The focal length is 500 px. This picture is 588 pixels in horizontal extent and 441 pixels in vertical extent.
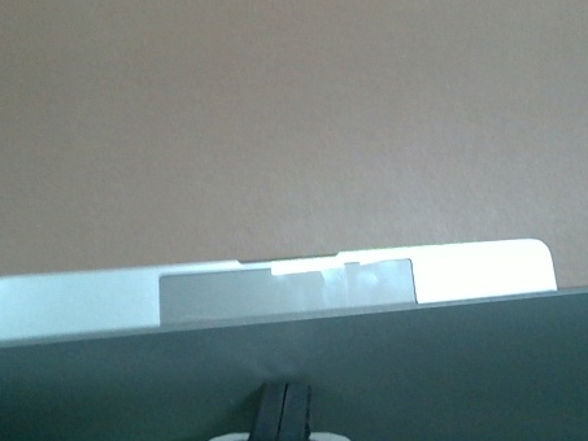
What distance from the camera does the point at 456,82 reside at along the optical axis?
12.22 inches

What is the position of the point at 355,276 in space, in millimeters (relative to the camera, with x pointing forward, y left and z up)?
(273, -33, -31)

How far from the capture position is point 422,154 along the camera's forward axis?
0.976ft

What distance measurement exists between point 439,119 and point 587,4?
5.70 inches

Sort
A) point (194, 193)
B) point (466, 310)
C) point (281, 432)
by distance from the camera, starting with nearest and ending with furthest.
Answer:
1. point (281, 432)
2. point (466, 310)
3. point (194, 193)

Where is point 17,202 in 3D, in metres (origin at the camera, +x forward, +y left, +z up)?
(0.270, 0.145, 0.009)

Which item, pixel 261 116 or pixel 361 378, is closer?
pixel 361 378

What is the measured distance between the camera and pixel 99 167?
0.278 m

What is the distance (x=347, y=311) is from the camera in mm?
153

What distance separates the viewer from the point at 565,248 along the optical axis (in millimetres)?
293

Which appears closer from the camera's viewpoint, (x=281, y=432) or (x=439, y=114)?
(x=281, y=432)

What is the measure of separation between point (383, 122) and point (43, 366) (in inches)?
8.68

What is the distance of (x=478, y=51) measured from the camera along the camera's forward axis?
317 millimetres

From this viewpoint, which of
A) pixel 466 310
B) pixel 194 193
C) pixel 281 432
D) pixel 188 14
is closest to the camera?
pixel 281 432

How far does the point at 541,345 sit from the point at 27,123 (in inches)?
10.71

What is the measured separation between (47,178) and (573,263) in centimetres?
30.2

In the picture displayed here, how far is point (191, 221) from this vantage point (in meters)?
0.276

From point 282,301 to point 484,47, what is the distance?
8.19 inches

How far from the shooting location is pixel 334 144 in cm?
29.4

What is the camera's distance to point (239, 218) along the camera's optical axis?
0.914 feet

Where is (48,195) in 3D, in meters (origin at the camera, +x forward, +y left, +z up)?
(0.272, 0.130, 0.013)

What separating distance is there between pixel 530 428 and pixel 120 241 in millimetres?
210

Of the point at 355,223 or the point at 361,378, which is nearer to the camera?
the point at 361,378
